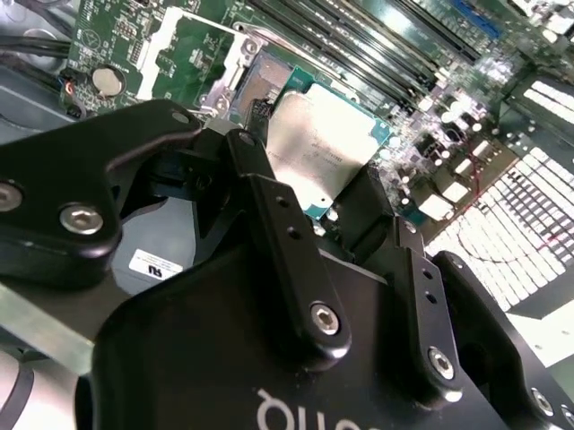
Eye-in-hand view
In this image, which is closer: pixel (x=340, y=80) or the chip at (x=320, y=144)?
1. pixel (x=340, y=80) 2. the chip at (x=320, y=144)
2.
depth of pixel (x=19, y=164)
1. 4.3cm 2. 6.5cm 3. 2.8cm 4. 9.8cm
2.
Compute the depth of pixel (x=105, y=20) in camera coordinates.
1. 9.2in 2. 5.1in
1.
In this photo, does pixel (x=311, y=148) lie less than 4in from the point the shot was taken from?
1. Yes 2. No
2.
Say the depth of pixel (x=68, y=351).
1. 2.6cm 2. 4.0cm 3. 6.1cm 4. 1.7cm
3.
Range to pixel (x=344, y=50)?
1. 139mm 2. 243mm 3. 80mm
2.
